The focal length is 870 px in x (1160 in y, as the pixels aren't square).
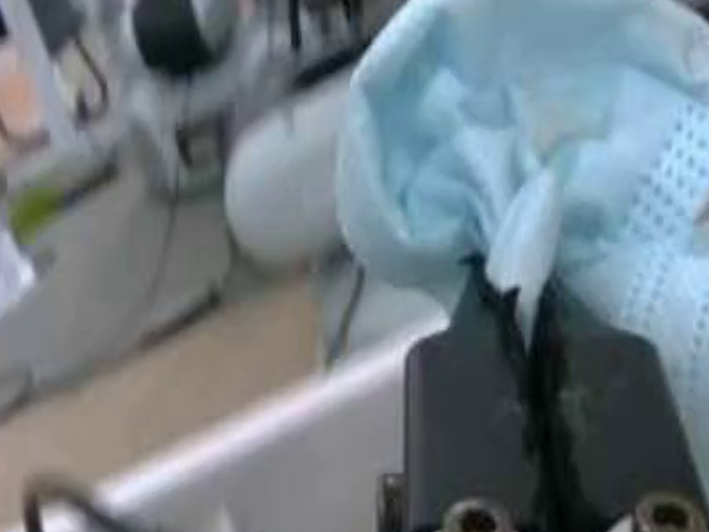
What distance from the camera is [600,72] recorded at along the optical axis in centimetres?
14.2

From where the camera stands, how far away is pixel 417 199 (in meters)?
0.14

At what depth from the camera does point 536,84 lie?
14.2 cm

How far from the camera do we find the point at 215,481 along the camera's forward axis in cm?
52.2

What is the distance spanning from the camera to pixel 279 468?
0.52m

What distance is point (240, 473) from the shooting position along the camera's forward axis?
0.52m

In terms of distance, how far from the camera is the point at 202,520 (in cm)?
52.7

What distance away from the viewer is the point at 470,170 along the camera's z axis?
140 mm
